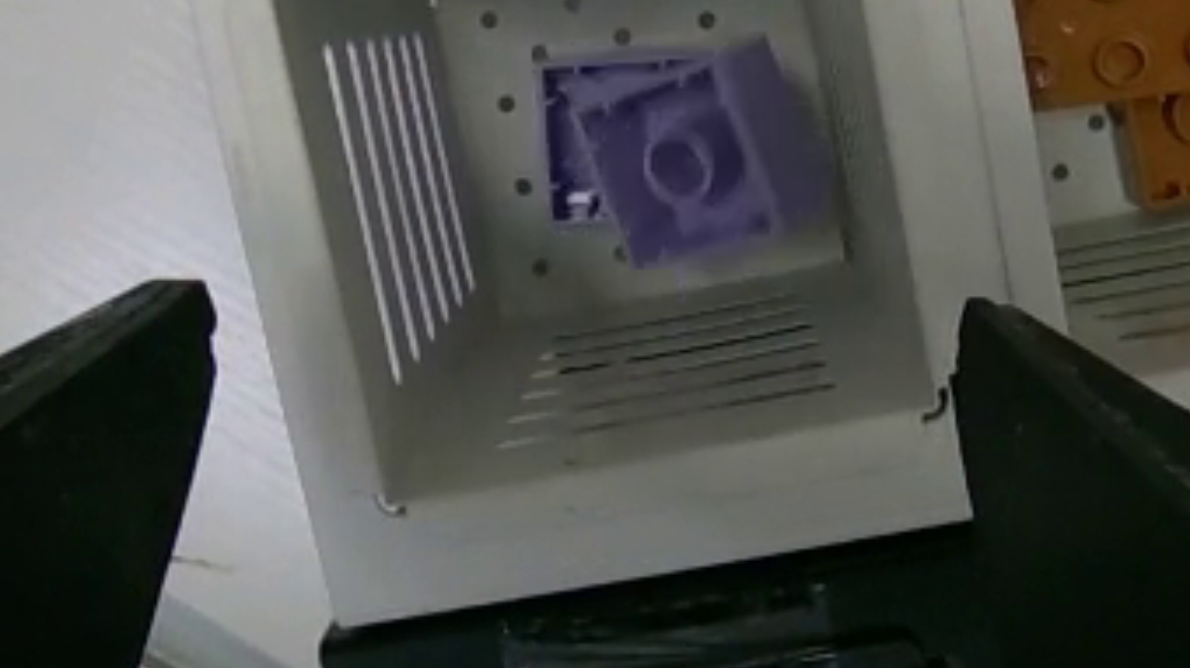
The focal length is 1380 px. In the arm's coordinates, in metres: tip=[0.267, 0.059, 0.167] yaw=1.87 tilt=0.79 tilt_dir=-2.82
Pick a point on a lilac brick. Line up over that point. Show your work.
Lilac brick: at (705, 148)
Spot straight below the gripper: (616, 200)
Offset right in the picture: about 0.017 m
Offset up in the picture: about 0.010 m
Picture right, in the arm's axes = (cos(yaw), sin(yaw)) = (cos(1.87), sin(1.87)) = (-0.295, 0.956)
Picture up, in the arm's axes = (-sin(yaw), cos(yaw)) = (-0.956, -0.295)
Move = offset right * picture right + offset up * picture up = 0.017 * (-0.295, 0.956) + 0.010 * (-0.956, -0.295) = (-0.015, 0.013) m
Target = tip + move = (0.267, 0.059) + (-0.015, 0.013) = (0.252, 0.072) m
Length of the move = sqrt((-0.015)^2 + 0.013^2) = 0.01985 m
Lined up to begin with (within 0.02 m)? 0.01985 < 0.02, so yes
